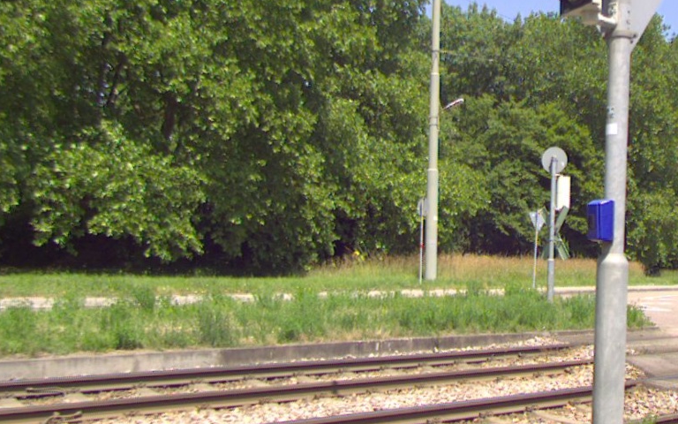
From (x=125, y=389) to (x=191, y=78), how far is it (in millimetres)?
23620

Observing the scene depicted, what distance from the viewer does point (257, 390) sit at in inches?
335

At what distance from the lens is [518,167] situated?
57525mm

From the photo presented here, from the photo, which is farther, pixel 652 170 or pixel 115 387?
pixel 652 170

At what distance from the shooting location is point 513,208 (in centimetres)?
5733

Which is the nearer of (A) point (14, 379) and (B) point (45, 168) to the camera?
(A) point (14, 379)

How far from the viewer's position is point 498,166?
56552mm

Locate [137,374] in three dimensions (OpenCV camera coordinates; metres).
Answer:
(-2.09, 1.65, 9.45)

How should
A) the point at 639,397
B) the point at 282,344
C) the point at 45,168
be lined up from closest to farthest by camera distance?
the point at 639,397 < the point at 282,344 < the point at 45,168

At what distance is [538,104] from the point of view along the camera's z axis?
71.4 meters

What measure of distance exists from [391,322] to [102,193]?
1771cm

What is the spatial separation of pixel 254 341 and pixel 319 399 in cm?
296

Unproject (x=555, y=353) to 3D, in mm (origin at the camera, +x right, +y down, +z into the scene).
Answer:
(3257, 2042, 12796)

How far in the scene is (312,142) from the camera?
133ft

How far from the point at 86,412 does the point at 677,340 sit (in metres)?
9.78

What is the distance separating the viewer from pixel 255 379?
10.1 meters

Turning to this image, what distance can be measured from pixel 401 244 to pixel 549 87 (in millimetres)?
32878

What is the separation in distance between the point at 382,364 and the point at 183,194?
21.7 metres

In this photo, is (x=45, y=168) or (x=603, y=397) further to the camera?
(x=45, y=168)

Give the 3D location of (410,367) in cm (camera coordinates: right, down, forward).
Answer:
(97, 199, 1153)

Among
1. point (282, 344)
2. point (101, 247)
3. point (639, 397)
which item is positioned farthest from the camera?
point (101, 247)

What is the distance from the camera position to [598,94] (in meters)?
62.9

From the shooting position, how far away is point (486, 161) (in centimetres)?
5637
